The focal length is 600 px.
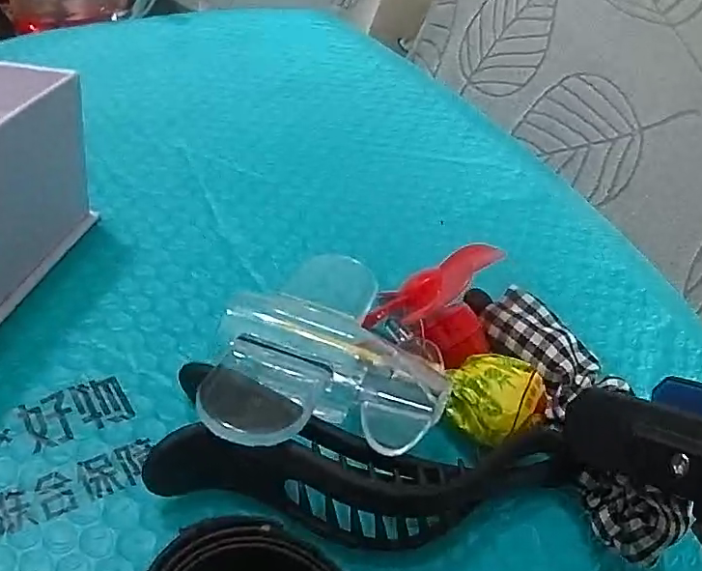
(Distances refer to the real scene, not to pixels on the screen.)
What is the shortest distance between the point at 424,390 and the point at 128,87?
0.676ft

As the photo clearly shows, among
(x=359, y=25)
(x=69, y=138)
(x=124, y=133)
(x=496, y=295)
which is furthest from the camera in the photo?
(x=359, y=25)

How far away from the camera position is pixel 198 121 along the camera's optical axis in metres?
0.25

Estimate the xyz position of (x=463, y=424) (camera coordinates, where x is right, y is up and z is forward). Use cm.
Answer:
(3.1, -3.5, 15.3)

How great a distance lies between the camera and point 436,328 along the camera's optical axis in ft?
0.55

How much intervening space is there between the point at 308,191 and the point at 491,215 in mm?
76

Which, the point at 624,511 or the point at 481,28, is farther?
the point at 481,28

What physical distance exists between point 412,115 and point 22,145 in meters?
0.19

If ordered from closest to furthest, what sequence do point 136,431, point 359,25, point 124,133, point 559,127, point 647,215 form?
point 136,431 < point 124,133 < point 647,215 < point 559,127 < point 359,25

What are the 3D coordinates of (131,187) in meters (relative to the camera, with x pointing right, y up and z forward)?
(-0.078, 0.039, 0.208)

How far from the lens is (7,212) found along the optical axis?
0.14m

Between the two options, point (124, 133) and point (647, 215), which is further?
point (647, 215)

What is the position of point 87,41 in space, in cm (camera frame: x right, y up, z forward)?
(-13.2, 14.3, 28.8)

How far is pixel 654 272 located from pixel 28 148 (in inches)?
9.67

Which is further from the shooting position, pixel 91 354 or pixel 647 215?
pixel 647 215

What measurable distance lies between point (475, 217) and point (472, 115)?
87 millimetres

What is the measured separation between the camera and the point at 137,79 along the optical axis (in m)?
0.27

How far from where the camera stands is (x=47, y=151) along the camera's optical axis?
0.15m

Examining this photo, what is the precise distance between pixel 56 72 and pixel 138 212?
60 millimetres

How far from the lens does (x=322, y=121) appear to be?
0.27m

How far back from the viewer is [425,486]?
12.4cm

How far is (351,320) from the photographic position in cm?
15.2

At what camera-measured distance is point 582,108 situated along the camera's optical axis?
391 millimetres
